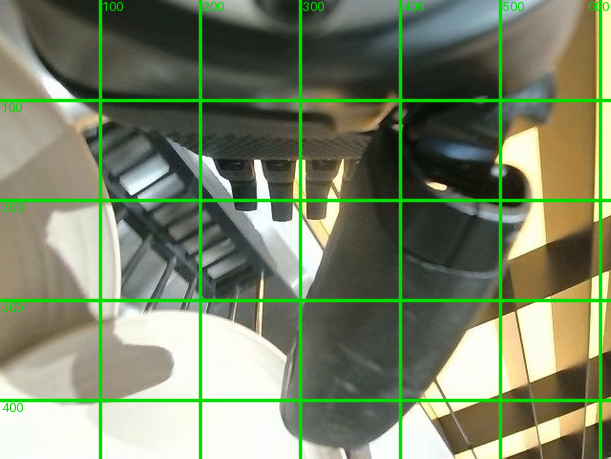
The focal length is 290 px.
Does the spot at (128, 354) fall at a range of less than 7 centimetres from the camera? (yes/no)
no

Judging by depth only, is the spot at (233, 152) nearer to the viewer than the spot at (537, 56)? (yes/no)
no

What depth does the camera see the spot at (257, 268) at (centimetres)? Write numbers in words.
thirty-two centimetres

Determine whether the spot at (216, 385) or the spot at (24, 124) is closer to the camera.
the spot at (24, 124)

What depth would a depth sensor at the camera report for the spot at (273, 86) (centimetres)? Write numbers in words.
five centimetres

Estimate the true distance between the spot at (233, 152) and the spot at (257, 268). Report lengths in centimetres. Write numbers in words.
twenty-three centimetres

